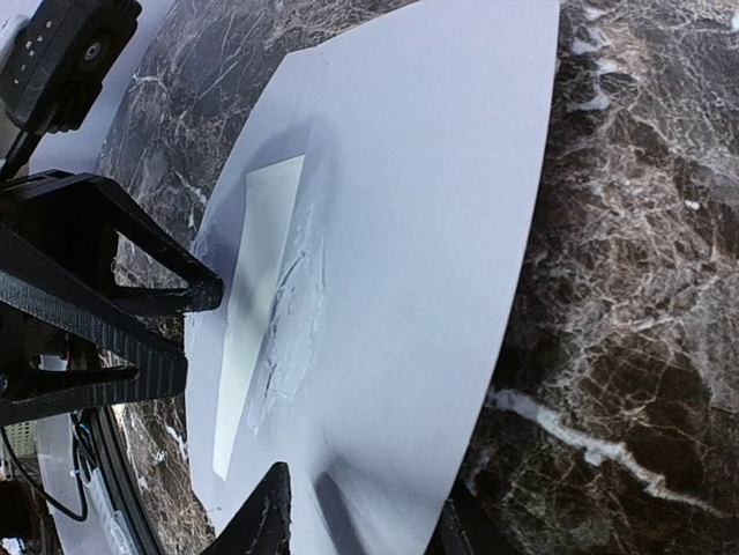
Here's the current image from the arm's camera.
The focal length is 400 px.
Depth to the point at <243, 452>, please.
14 cm
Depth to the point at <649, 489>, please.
6 cm
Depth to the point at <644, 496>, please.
6 cm
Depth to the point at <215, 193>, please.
18 cm
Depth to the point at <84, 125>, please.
39 cm
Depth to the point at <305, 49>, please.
16 cm
